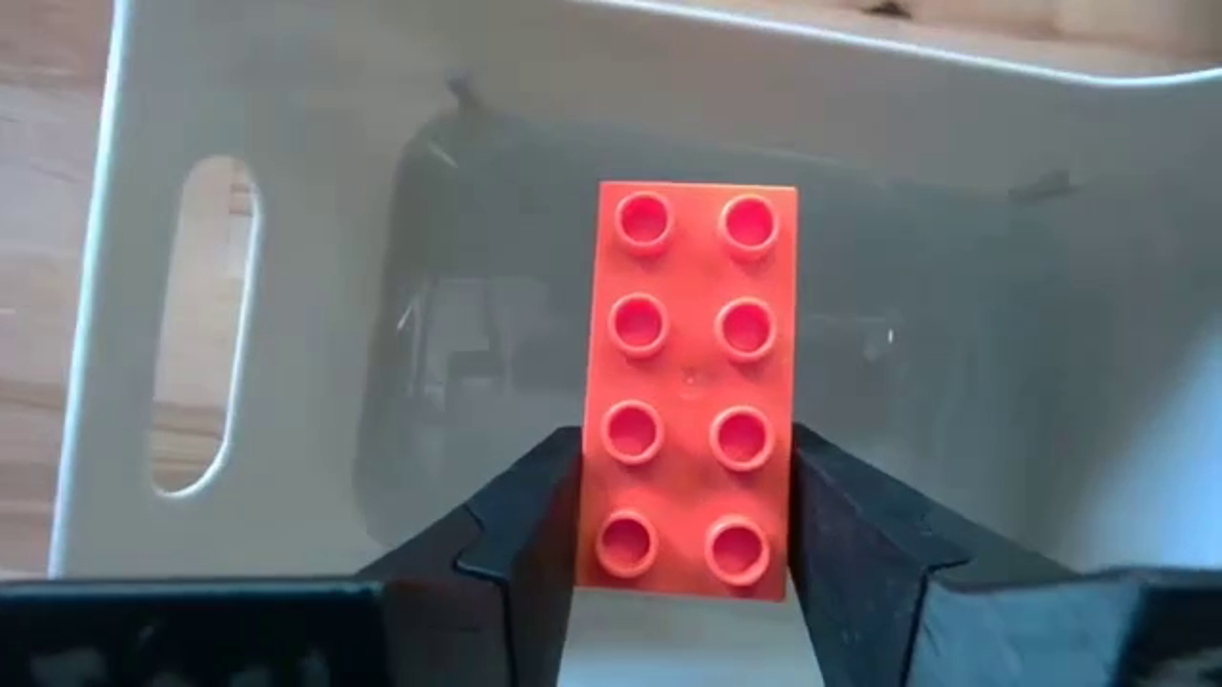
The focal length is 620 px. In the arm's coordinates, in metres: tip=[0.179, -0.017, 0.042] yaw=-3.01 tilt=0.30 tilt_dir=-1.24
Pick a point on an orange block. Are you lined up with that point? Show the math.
Orange block: pixel (690, 392)
Spot straight below the gripper: (682, 450)
Offset right in the image ≈ 0.001 m
Offset up in the image ≈ 0.012 m
Image right, in the arm's axes = (cos(yaw), sin(yaw)) = (cos(-3.01), sin(-3.01)) = (-0.991, -0.131)
Image up, in the arm's axes = (-sin(yaw), cos(yaw)) = (0.131, -0.991)
Move = offset right × image right + offset up × image up = 0.001 × (-0.991, -0.131) + 0.012 × (0.131, -0.991) = (0.001, -0.012) m
Goal = tip + move = (0.179, -0.017) + (0.001, -0.012) = (0.180, -0.029) m
Distance to move = √(0.001² + (-0.012)²) = 0.012 m
Lined up (within 0.02 m)? 0.012 < 0.02, so yes
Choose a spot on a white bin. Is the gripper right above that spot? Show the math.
White bin: pixel (430, 121)
Spot straight below the gripper: (682, 450)
Offset right in the image ≈ -0.064 m
Offset up in the image ≈ 0.073 m
Image right, in the arm's axes = (cos(yaw), sin(yaw)) = (cos(-3.01), sin(-3.01)) = (-0.991, -0.131)
Image up, in the arm's axes = (-sin(yaw), cos(yaw)) = (0.131, -0.991)
Move = offset right × image right + offset up × image up = -0.064 × (-0.991, -0.131) + 0.073 × (0.131, -0.991) = (0.073, -0.064) m
Goal = tip + move = (0.179, -0.017) + (0.073, -0.064) = (0.252, -0.081) m
Distance to move = √(0.073² + (-0.064)²) = 0.097 m
Lined up (within 0.02 m)? 0.097 ≥ 0.02, so no
